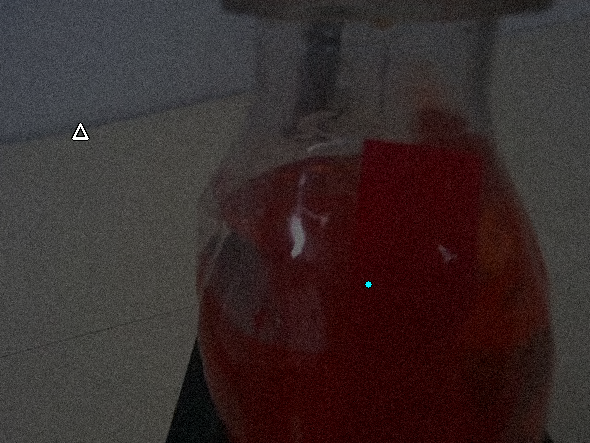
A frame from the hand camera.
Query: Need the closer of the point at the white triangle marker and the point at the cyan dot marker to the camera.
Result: the point at the cyan dot marker
